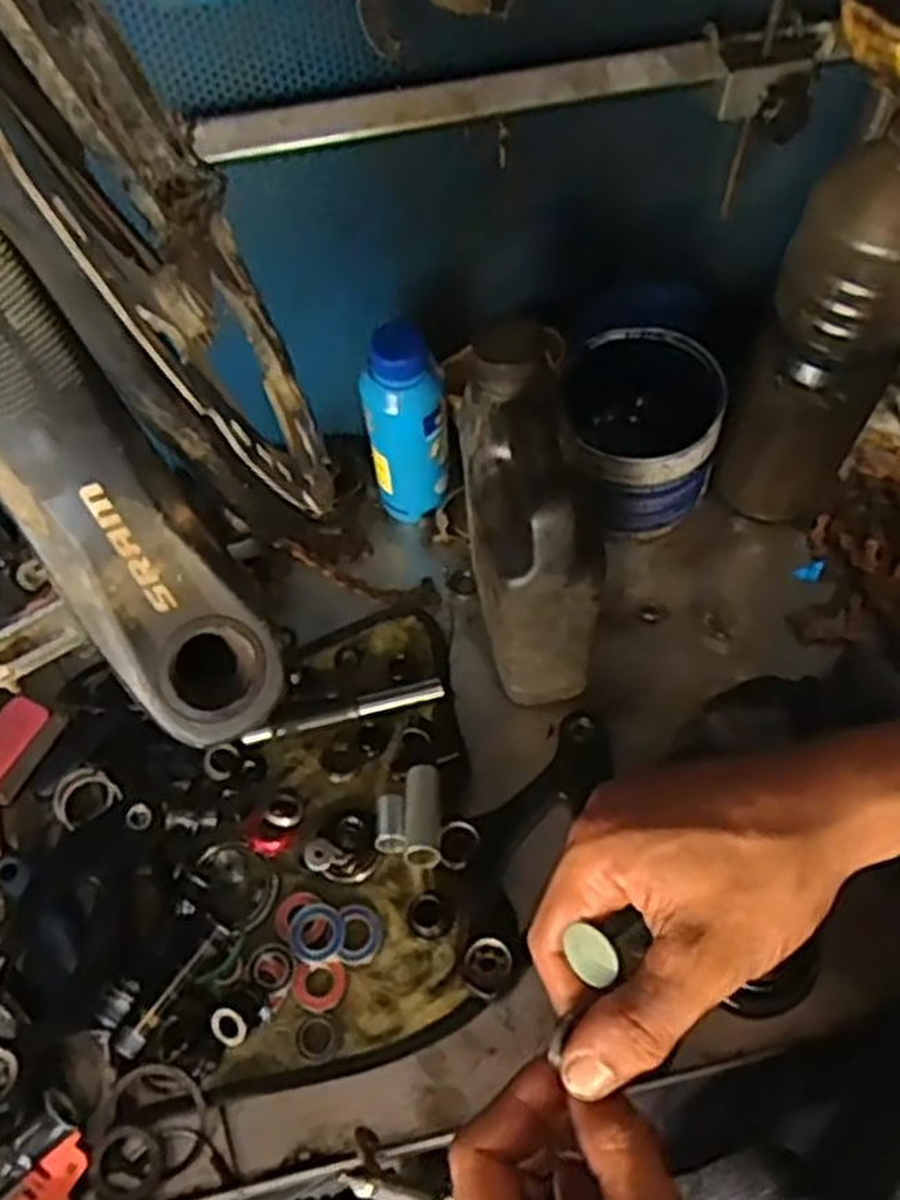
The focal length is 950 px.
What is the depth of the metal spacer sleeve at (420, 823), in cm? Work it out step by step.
Endpoints: (423, 764), (423, 868)
Physical span ≈ 5.8 cm
Span in the image = 868 - 764 = 104 px
Depth = focal length * physical span / span in the image = 950 * 5.8 / 104 = 53.0 cm
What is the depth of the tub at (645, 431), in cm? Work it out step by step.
Endpoints: (645, 327), (645, 536)
Physical span ≈ 13.3 cm
Span in the image = 536 - 327 = 209 px
Depth = focal length * physical span / span in the image = 950 * 13.3 / 209 = 60.5 cm
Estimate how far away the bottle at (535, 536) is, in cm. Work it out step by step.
Endpoints: (507, 321), (557, 702)
Physical span ≈ 20.7 cm
Span in the image = sqrt((557 - 507)^2 + (702 - 321)^2) = 384 px
Depth = focal length * physical span / span in the image = 950 * 20.7 / 384 = 51.2 cm
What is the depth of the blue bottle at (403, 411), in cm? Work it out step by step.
Endpoints: (387, 322), (427, 517)
Physical span ≈ 12.1 cm
Span in the image = sqrt((427 - 387)^2 + (517 - 322)^2) = 199 px
Depth = focal length * physical span / span in the image = 950 * 12.1 / 199 = 57.8 cm
